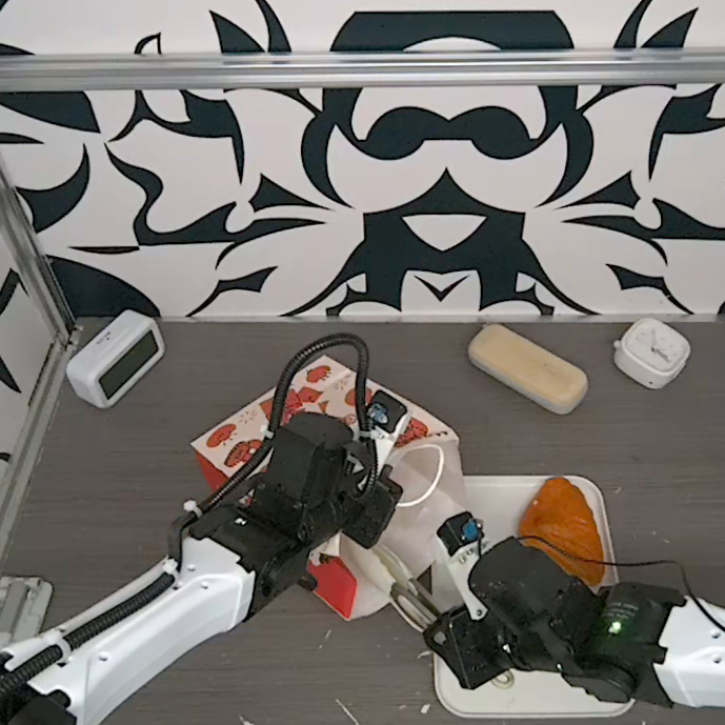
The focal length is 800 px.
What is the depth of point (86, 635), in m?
0.479
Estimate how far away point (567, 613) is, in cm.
61.9
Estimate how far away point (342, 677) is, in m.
0.871
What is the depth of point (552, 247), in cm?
118.1
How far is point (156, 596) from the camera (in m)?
0.530
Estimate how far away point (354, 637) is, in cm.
90.8
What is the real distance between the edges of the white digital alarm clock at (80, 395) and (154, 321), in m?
0.145
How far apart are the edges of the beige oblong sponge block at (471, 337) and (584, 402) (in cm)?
18.9
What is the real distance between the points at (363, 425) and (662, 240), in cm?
66.6
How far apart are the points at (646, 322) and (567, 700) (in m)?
0.572
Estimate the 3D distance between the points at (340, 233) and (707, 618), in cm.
76.9
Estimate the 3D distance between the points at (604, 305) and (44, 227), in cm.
84.7
